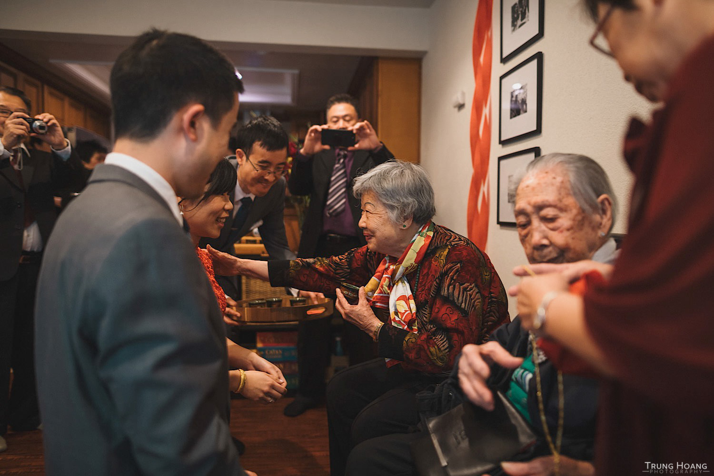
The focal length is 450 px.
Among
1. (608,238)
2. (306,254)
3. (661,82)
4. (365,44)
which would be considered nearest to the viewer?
(661,82)

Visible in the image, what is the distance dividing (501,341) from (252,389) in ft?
2.32

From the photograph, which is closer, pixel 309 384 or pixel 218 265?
pixel 218 265

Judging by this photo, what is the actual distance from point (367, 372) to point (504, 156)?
131cm

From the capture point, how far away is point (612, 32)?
2.01 feet

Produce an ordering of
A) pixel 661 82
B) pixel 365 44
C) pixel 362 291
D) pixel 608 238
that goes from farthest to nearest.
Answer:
1. pixel 365 44
2. pixel 362 291
3. pixel 608 238
4. pixel 661 82

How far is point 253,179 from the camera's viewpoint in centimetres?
221

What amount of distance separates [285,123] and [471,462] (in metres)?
7.02

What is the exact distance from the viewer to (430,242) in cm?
167

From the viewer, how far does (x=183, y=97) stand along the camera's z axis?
2.58 ft

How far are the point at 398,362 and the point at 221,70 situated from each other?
1214 mm

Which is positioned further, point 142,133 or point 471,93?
point 471,93

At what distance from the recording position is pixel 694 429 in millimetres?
622

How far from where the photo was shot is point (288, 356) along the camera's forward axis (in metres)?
3.14

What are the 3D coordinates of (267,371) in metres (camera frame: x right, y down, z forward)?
(-0.27, 0.41, 1.38)

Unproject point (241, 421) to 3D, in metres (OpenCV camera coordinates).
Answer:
(-0.67, 1.07, 2.62)

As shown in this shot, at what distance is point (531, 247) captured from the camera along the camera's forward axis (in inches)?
46.2

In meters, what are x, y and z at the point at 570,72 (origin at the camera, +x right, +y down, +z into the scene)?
(0.83, -0.64, 1.75)

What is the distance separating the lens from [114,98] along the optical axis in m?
0.79

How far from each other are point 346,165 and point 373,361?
132 cm

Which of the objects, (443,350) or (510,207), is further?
(510,207)

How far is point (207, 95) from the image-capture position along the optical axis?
809mm

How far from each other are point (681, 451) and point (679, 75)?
0.51m
